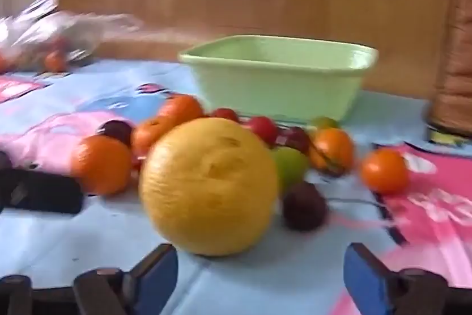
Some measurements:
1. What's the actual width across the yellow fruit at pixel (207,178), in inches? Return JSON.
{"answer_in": 2.4}
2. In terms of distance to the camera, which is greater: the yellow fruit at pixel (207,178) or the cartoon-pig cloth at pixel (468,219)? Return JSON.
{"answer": "cartoon-pig cloth"}
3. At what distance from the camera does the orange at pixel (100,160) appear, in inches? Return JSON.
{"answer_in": 9.2}
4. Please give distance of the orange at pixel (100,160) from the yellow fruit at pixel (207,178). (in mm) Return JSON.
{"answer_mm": 93}
